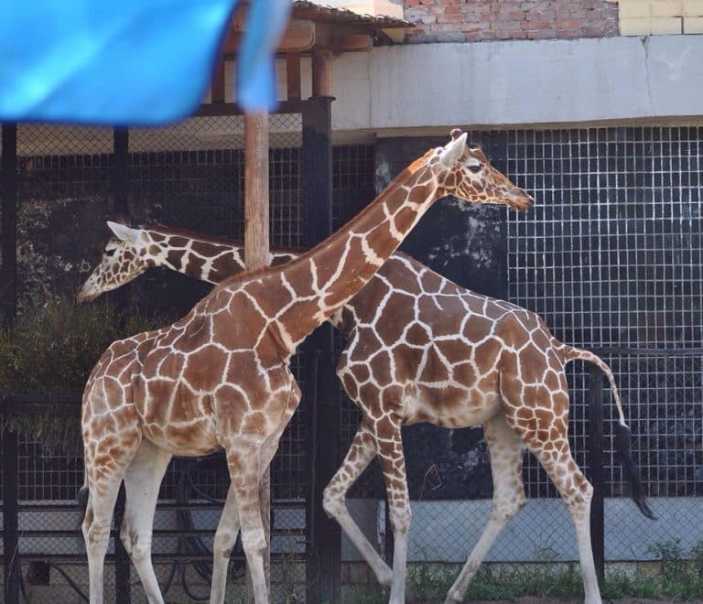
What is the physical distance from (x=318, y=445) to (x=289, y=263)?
7.83 ft

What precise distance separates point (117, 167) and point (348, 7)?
2224 millimetres

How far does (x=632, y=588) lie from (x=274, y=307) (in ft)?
13.1

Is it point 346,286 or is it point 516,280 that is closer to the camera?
point 346,286

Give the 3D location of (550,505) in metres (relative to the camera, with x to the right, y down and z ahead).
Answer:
(1.47, 1.51, 16.45)

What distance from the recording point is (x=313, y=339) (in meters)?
15.3

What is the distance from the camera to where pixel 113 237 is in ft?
50.2

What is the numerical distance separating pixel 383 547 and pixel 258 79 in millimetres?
4237

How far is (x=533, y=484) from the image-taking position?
16562mm

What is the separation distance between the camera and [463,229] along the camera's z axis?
16906 mm

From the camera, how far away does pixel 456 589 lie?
14437mm

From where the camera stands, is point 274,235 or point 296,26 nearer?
point 296,26

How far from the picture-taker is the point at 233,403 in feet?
40.4

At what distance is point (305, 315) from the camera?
12719 mm

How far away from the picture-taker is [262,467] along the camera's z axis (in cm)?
1271

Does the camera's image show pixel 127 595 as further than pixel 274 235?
No

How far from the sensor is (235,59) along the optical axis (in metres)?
15.6

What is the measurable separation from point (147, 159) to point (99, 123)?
275 centimetres

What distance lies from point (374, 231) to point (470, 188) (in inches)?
37.7

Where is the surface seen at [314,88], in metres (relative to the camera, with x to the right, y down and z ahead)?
(-0.25, -1.47, 15.26)

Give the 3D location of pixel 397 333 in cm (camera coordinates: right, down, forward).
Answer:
(30, 20, 1423)
